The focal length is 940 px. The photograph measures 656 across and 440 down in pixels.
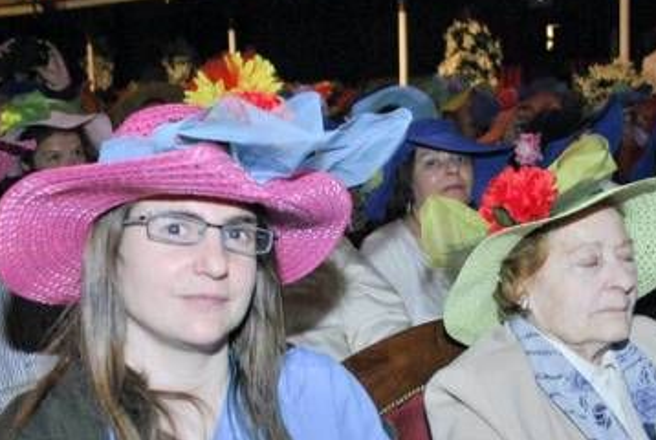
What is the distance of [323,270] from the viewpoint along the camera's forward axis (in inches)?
127

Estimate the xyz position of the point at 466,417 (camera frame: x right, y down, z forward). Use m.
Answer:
(0.28, 0.40, 1.89)

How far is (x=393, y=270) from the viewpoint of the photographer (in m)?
3.62

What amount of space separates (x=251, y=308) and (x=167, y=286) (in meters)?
0.31

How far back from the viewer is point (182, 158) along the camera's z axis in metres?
1.48

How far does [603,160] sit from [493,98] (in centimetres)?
376

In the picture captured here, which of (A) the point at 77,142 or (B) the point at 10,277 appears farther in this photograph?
(A) the point at 77,142

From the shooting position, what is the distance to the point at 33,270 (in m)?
1.78

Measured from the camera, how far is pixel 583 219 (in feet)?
6.75

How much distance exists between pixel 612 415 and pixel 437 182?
1986mm

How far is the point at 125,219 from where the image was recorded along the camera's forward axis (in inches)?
63.6

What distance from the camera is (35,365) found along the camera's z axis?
266 cm

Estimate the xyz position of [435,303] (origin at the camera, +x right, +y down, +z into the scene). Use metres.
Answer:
(0.41, 0.32, 3.57)

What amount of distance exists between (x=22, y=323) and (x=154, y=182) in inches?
53.6

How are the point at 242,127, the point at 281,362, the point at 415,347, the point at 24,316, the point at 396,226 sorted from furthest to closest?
the point at 396,226 > the point at 24,316 > the point at 415,347 > the point at 281,362 > the point at 242,127

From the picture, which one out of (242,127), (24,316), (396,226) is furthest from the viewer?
(396,226)

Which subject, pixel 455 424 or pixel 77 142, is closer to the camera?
pixel 455 424

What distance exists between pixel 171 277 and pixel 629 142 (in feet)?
17.0

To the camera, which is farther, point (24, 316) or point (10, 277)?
point (24, 316)

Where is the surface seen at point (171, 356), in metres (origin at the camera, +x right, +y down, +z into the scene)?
(-0.28, 0.24, 1.66)

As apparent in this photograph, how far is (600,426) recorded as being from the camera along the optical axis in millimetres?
1957

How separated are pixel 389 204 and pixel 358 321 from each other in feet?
3.54

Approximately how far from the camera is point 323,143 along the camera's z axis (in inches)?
64.3
